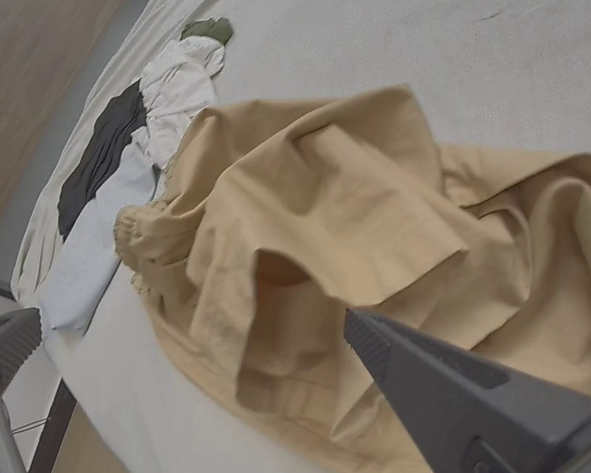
How far is point [185, 334] from where the picture was taken? 28.3 cm
How far is point [284, 430] from where the picture was taken? 21.3 cm
How far is point [214, 395] from where the picture was taken? 25.3 cm
How far is point [277, 166] from where the picture was taken? 18.6 cm
How far is point [286, 413] from where the picture was taken? 21.8 cm
